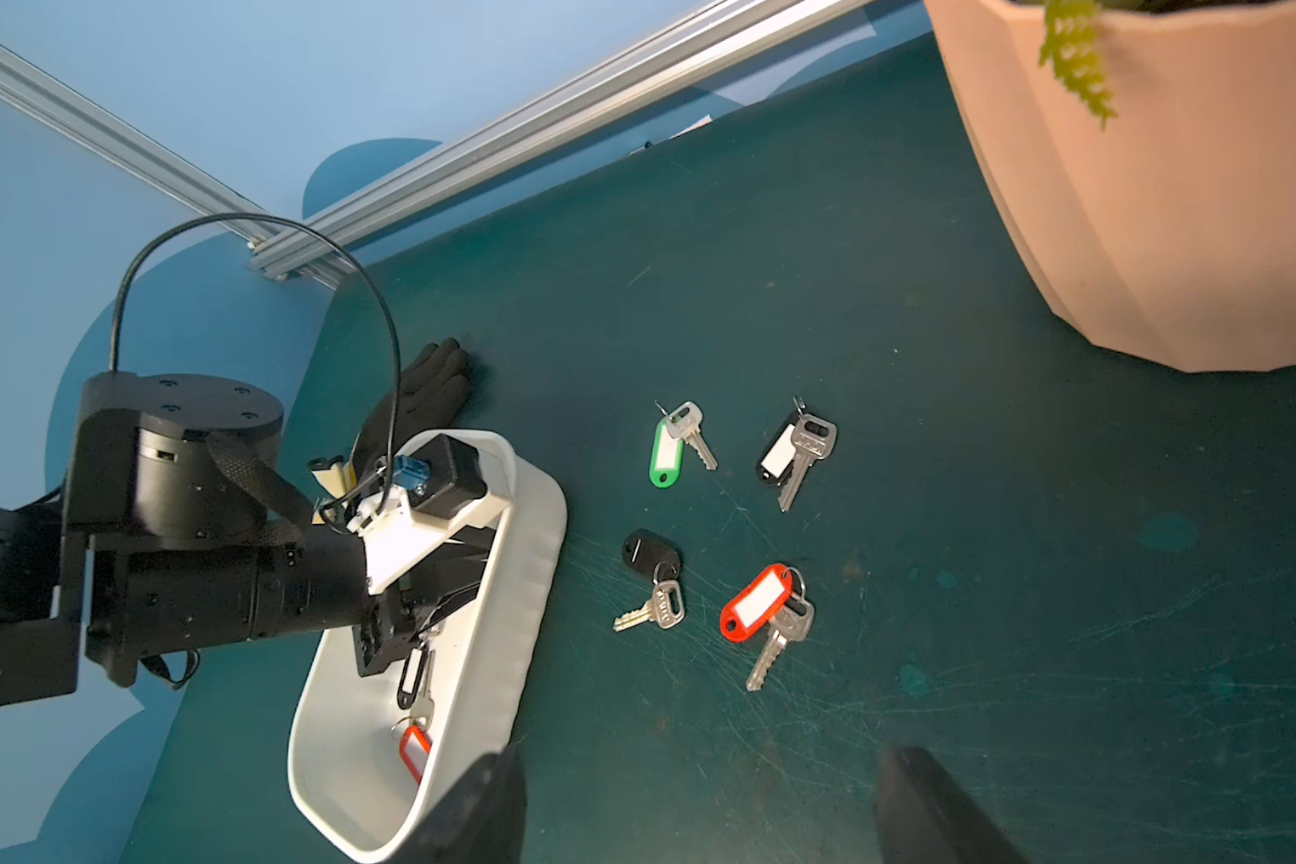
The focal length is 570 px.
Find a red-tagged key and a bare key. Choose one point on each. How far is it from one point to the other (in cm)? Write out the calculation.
Red-tagged key: pixel (752, 609), depth ~ 31.5 cm
Bare key: pixel (815, 432), depth ~ 33.3 cm
Gap across the image ~ 10.0 cm
Depth gap = 33.3 - 31.5 = 1.8 cm
Total distance = sqrt(gap across the image**2 + depth gap**2) = sqrt(10.0**2 + 1.8**2) = 10.2 cm
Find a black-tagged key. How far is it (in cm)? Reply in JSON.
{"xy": [650, 555], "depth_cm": 36.6}
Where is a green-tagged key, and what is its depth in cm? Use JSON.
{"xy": [667, 446], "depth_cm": 38.8}
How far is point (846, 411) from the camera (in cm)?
32.8
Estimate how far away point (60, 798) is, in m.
0.606
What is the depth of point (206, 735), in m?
0.608
